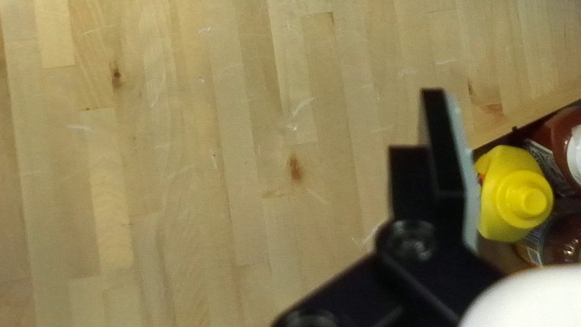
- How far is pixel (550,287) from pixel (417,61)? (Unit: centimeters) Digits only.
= 52.3
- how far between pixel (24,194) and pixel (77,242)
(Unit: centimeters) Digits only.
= 6.1
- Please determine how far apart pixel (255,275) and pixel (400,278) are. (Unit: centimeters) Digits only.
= 50.3
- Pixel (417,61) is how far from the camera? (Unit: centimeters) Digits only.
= 59.5
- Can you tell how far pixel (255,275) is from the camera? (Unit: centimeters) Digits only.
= 60.5
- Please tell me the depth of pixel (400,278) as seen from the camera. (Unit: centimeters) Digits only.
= 11.0
